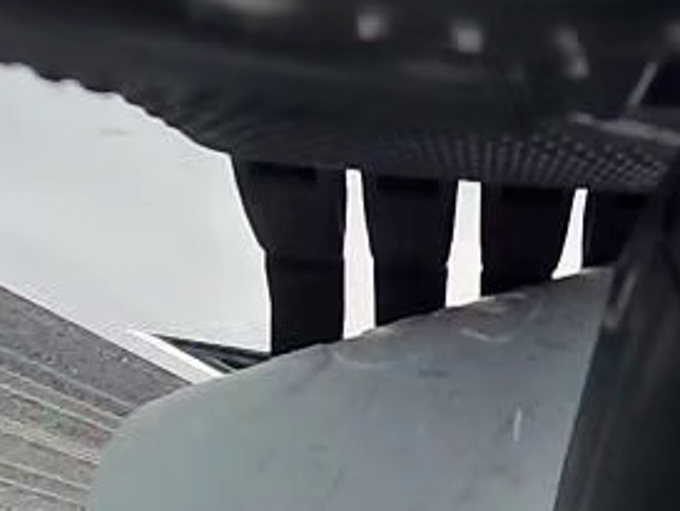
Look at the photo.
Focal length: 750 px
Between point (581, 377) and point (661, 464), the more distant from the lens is point (581, 377).
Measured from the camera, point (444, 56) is 2 inches away.
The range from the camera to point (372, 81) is 2 inches.
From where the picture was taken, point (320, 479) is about 4 inches away.
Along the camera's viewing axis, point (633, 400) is 2 inches out.
